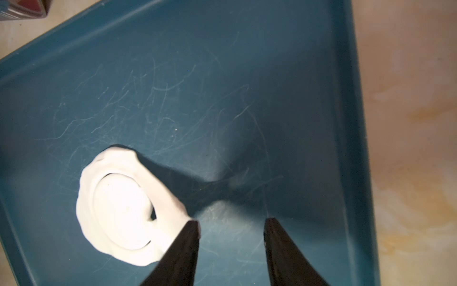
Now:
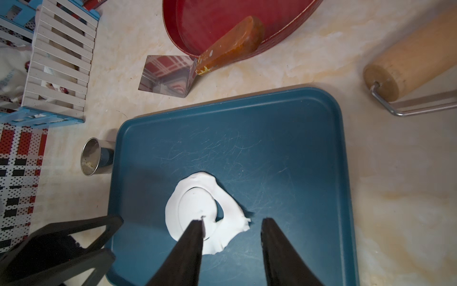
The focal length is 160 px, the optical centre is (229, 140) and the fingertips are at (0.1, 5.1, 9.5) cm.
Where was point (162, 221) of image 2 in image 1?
[79, 232]
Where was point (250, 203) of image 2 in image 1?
[199, 180]
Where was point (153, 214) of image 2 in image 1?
[64, 226]
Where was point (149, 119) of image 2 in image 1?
[1, 74]
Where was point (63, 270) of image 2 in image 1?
out of view
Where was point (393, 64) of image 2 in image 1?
out of view
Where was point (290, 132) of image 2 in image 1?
[246, 35]
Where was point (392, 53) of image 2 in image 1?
out of view
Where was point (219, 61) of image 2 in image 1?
out of view
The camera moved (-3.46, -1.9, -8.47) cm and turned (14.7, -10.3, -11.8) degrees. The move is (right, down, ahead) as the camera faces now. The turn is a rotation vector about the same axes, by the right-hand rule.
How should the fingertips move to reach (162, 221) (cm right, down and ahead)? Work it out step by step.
Same point in image 1: (79, 232)
Lens distortion: small
Corrected for the turn = (79, 232) rotated by (-14.7, 10.3, 11.8) degrees = (89, 243)
Parallax in x = 89 - 162 = -73 px
Pixels from centre = 89 - 229 = -140 px
Depth = (focal length · move right - pixels from centre · move ahead) / parallax = (160 · (-3.46) - (-140) · (-8.47)) / (-73) = (-553.6 - 1185.8) / (-73) = -1739.4 / (-73) = 23.8 cm
Right of the camera ≈ -10.0 cm
Down from the camera ≈ 11.2 cm
Offset = (right, down, depth) - fingertips = (-10.0, 11.2, 23.8) - (0.1, 5.1, 9.5) = (-10.1, 6.1, 14.3) cm
Between the fingers? no
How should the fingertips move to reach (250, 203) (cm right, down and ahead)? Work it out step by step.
Same point in image 1: (199, 180)
Lens distortion: small
Corrected for the turn = (199, 180) rotated by (-14.7, 10.3, 11.8) degrees = (214, 221)
Parallax in x = 214 - 250 = -36 px
Pixels from centre = 214 - 229 = -15 px
Depth = (focal length · move right - pixels from centre · move ahead) / parallax = (160 · (-3.46) - (-15) · (-8.47)) / (-36) = (-553.6 - 127.05) / (-36) = -680.65 / (-36) = 18.9 cm
Right of the camera ≈ 2.4 cm
Down from the camera ≈ 7.0 cm
Offset = (right, down, depth) - fingertips = (2.4, 7.0, 18.9) - (0.1, 5.1, 9.5) = (2.3, 1.9, 9.4) cm
Between the fingers? no
